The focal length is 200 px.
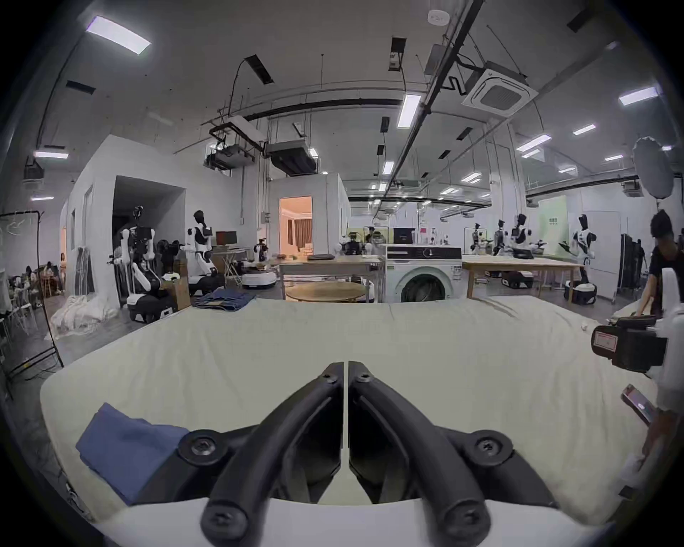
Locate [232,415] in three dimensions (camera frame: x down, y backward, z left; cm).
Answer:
(25.5, -27.4, 19.8)

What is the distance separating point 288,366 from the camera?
0.452 metres

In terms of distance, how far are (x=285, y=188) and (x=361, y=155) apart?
13.326 ft

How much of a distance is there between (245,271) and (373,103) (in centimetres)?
424.8

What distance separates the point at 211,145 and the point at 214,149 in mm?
316

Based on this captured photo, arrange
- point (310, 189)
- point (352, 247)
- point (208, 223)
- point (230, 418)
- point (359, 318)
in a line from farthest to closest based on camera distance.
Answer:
point (310, 189) → point (208, 223) → point (352, 247) → point (359, 318) → point (230, 418)

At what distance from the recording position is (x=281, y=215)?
6.476 m

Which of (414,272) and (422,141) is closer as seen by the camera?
(414,272)

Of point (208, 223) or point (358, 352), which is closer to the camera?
point (358, 352)

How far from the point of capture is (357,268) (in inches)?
61.95

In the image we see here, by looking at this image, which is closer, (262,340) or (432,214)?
(262,340)

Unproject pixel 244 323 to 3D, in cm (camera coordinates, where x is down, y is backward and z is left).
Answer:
(18.7, -69.4, 36.9)

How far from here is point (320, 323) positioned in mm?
738

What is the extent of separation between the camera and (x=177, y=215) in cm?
363.3

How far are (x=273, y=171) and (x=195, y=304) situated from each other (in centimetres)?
672.3

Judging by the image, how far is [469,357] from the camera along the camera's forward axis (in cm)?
44.8

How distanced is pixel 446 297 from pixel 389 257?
0.541 metres

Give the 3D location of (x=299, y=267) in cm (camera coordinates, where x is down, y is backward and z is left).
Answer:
(-5.6, -158.6, 34.3)

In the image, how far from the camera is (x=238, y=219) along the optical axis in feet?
18.398

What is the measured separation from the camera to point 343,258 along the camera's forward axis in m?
1.723

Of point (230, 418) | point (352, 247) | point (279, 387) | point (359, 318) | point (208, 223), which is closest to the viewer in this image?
point (230, 418)

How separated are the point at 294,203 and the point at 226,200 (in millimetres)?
2279

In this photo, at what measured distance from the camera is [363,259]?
1.639 metres
